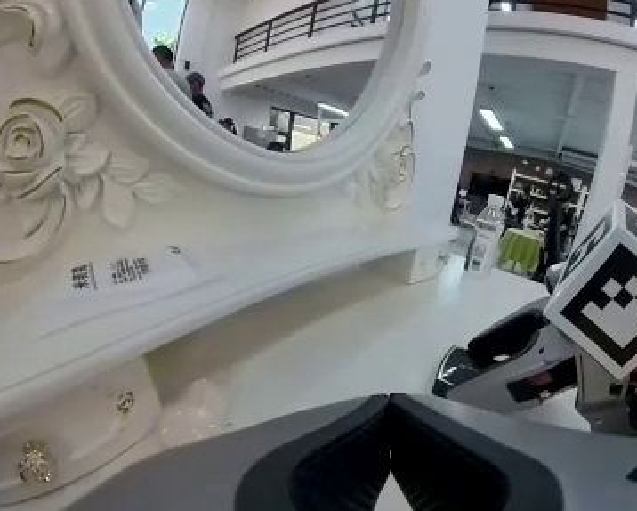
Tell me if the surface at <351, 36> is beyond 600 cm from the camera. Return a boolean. False
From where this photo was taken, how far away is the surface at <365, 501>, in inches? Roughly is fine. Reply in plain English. The surface at <365, 501> is at a depth of 3 in.
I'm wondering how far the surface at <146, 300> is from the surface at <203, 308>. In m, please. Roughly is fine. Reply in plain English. Going straight from the surface at <203, 308> to the surface at <146, 300> covers 0.04 m.
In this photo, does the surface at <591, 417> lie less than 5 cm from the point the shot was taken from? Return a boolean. False
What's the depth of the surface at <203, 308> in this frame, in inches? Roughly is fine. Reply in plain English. The camera is separated from the surface at <203, 308> by 7 in.
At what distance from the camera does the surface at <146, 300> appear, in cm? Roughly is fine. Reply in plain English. The surface at <146, 300> has a depth from the camera of 16 cm.
